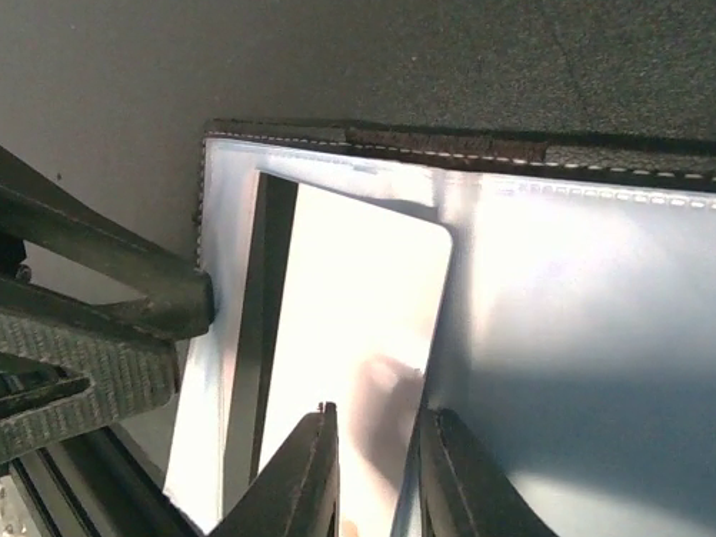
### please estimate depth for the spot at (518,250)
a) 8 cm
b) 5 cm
a

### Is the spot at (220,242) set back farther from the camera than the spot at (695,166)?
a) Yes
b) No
a

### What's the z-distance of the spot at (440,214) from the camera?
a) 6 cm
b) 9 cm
b

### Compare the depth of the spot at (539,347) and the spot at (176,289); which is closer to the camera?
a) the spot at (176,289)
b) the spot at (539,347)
b

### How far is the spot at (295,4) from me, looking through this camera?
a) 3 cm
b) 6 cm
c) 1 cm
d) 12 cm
d

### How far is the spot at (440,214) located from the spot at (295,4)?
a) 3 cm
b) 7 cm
b

